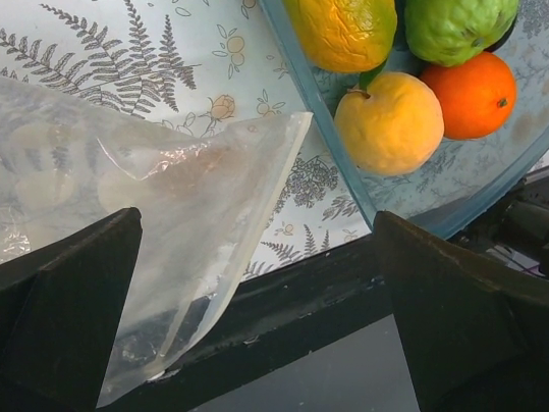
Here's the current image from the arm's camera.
Operator: Should the end effector go left or right so it's aligned with the green fruit at (x=463, y=3)?
Robot: Horizontally, the green fruit at (x=463, y=3) is offset from the gripper to the right.
Operator: if the hand moves 40 cm straight ahead, does it still fall short of the green fruit at (x=463, y=3)
Robot: No
